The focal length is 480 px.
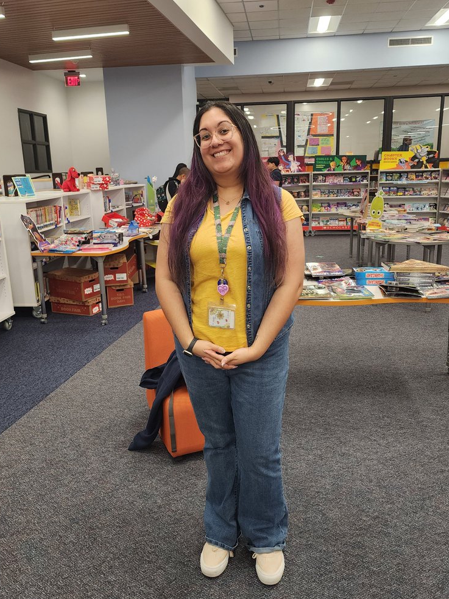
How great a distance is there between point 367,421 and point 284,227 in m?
1.84

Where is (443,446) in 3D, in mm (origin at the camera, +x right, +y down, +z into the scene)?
(1201, 802, 2659)

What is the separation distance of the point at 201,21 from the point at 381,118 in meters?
9.67

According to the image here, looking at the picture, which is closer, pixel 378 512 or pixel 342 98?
pixel 378 512

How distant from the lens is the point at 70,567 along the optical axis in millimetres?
1886

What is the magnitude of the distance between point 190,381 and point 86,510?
1.03m

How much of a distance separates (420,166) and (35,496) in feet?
34.9

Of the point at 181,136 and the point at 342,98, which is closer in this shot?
the point at 181,136

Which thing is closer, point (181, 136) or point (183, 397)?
point (183, 397)

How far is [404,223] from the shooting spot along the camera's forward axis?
19.2 ft

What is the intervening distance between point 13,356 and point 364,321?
3369mm

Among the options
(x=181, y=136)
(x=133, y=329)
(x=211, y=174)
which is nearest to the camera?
(x=211, y=174)

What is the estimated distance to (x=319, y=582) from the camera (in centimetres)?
180

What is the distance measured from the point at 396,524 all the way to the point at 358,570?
0.34m

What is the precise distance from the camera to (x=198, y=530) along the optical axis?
206 centimetres

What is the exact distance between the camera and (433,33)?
368 inches

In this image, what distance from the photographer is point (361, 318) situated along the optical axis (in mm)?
4984

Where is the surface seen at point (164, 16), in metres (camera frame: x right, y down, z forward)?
(-0.71, -3.39, 5.61)

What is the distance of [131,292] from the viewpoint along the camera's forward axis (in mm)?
5729

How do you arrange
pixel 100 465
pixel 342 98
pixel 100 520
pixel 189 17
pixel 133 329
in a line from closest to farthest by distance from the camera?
pixel 100 520
pixel 100 465
pixel 133 329
pixel 189 17
pixel 342 98

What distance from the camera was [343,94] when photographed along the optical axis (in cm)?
1388

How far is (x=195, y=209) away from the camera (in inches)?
60.5

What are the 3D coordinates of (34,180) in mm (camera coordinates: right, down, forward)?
(-2744, -1717, 6808)
